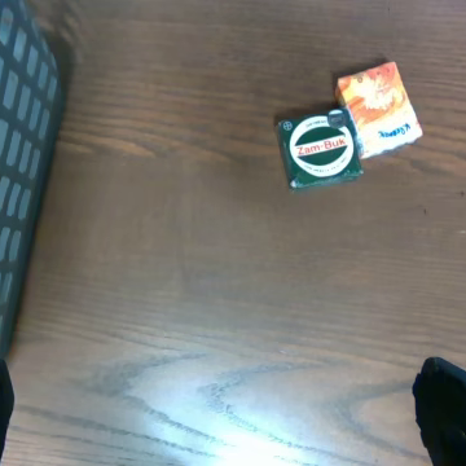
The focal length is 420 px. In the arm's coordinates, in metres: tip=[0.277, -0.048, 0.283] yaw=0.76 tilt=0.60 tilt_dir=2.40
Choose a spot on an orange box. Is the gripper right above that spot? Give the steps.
Orange box: at (370, 92)
Spot straight below the gripper: (222, 317)
Error right in the image ≈ 0.133 m
Error up in the image ≈ 0.199 m
Image right, in the arm's axes = (cos(yaw), sin(yaw)) = (cos(0.76), sin(0.76)) = (0.725, 0.689)
Image up, in the arm's axes = (-sin(yaw), cos(yaw)) = (-0.689, 0.725)
Move = error right × image right + error up × image up = 0.133 × (0.725, 0.689) + 0.199 × (-0.689, 0.725) = (-0.041, 0.236) m
Goal = tip + move = (0.277, -0.048) + (-0.041, 0.236) = (0.236, 0.188) m
Distance to move = √((-0.041)² + 0.236²) = 0.240 m
Lined up (within 0.02 m)? 0.240 ≥ 0.02, so no
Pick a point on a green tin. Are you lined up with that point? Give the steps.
Green tin: at (319, 141)
Spot straight below the gripper: (222, 317)
Error right in the image ≈ 0.087 m
Error up in the image ≈ 0.156 m
Image right, in the arm's axes = (cos(yaw), sin(yaw)) = (cos(0.76), sin(0.76)) = (0.725, 0.689)
Image up, in the arm's axes = (-sin(yaw), cos(yaw)) = (-0.689, 0.725)
Move = error right × image right + error up × image up = 0.087 × (0.725, 0.689) + 0.156 × (-0.689, 0.725) = (-0.044, 0.173) m
Goal = tip + move = (0.277, -0.048) + (-0.044, 0.173) = (0.233, 0.125) m
Distance to move = √((-0.044)² + 0.173²) = 0.179 m
Lined up (within 0.02 m)? 0.179 ≥ 0.02, so no
